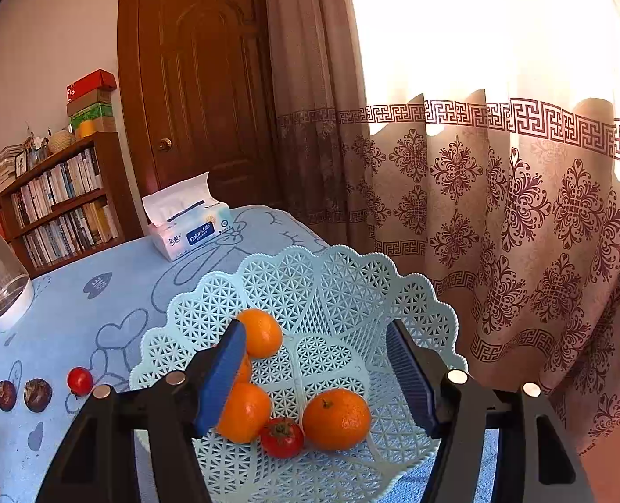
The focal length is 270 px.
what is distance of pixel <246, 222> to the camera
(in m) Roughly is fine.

0.45 m

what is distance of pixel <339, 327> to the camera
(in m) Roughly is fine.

0.22 m

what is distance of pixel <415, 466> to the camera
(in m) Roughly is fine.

0.08 m

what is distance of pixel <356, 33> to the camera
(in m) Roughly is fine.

0.56 m

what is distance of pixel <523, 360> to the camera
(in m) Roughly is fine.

0.39 m

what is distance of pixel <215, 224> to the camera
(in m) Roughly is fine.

0.42 m

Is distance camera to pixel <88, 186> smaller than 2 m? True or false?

true

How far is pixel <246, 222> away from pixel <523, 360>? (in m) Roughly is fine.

0.62 m

